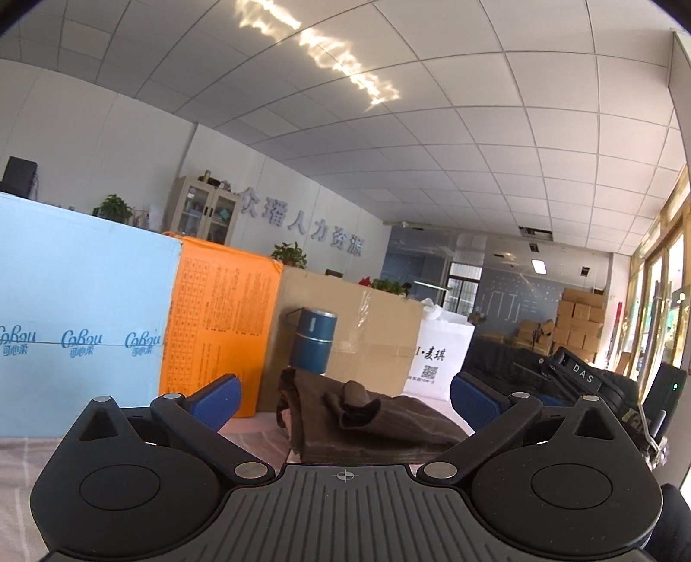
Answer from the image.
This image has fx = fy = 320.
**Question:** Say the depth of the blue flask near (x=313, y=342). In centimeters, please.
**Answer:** 52.6 centimeters.

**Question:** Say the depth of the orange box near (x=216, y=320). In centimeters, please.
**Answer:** 47.7 centimeters.

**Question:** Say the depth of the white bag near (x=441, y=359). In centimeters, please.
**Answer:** 91.8 centimeters.

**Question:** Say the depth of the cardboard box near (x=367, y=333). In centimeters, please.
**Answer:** 70.0 centimeters.

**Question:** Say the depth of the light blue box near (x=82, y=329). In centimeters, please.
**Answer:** 26.6 centimeters.

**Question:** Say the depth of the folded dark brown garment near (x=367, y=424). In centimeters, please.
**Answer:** 34.2 centimeters.

